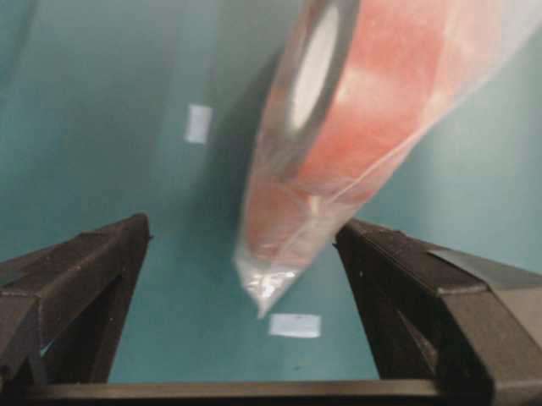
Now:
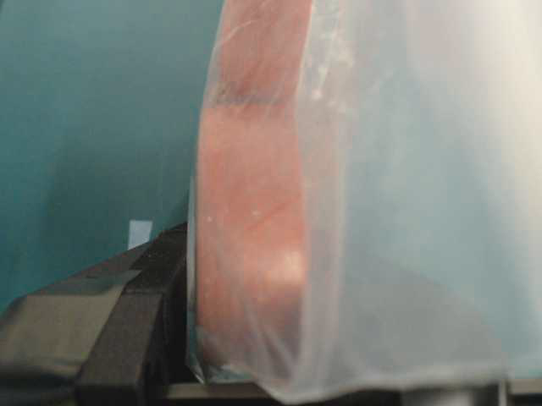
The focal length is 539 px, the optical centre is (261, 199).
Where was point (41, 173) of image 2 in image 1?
[107, 58]
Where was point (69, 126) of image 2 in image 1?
[132, 17]
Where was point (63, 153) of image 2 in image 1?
[126, 41]
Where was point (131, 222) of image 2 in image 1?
[191, 105]
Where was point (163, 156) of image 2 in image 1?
[220, 50]
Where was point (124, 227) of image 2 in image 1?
[185, 109]
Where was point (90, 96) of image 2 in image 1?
out of view
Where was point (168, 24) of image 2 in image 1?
out of view
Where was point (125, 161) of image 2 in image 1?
[185, 51]
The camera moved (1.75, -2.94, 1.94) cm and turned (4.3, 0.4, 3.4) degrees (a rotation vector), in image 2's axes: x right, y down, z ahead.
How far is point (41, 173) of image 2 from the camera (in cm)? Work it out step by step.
Match in image 1: (107, 58)
Lens distortion: small
With the camera's turn undone = (107, 58) rotated by (-4.3, -0.4, -3.4) degrees = (99, 109)
Parallax in y = 109 - 173 = -64 px
Pixels from centre = 109 - 199 = -90 px
Depth = (focal length * move down - pixels from centre * move ahead) / parallax = (539 * (-2.94) - (-90) * 1.94) / (-64) = (-1584.66 - (-174.6)) / (-64) = -1410.06 / (-64) = 22.0 cm
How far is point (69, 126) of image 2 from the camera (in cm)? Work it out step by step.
Match in image 1: (132, 17)
Lens distortion: small
With the camera's turn undone = (132, 17) rotated by (-4.3, -0.4, -3.4) degrees = (122, 69)
Parallax in y = 69 - 126 = -57 px
Pixels from centre = 69 - 199 = -130 px
Depth = (focal length * move down - pixels from centre * move ahead) / parallax = (539 * (-2.94) - (-130) * 1.94) / (-57) = (-1584.66 - (-252.2)) / (-57) = -1332.46 / (-57) = 23.4 cm
